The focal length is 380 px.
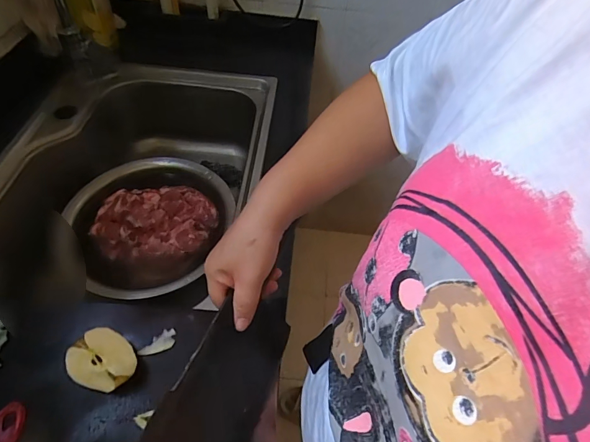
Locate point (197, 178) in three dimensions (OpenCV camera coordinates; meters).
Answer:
(-0.200, -0.088, 0.781)

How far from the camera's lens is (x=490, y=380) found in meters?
0.17

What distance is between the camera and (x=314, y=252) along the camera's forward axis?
142.5 centimetres

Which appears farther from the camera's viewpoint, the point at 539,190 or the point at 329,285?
the point at 329,285

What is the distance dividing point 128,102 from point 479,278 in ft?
2.81

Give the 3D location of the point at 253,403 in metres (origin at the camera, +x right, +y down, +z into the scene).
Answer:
(-0.042, 0.185, 0.384)

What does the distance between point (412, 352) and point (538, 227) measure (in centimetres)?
8.8

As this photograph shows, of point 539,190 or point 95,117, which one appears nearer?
point 539,190

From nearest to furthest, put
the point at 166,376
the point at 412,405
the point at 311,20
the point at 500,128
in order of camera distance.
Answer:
the point at 412,405 < the point at 500,128 < the point at 166,376 < the point at 311,20

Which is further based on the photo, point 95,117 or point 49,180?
point 95,117

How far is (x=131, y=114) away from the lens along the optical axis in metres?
0.88

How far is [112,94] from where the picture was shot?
31.91 inches

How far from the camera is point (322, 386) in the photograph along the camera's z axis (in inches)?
15.09

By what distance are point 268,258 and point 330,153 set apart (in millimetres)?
123

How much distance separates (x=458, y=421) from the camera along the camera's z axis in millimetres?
176

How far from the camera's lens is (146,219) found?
687 millimetres

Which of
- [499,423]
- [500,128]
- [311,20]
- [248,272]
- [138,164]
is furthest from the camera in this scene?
[311,20]

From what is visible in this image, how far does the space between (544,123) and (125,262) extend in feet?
2.17

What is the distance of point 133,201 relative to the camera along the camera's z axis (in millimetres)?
694

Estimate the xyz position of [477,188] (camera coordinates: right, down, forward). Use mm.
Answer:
(101, -18, 209)

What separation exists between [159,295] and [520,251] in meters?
0.53

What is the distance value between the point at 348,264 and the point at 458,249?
51.18 inches

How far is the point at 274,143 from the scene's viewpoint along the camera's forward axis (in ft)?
3.13
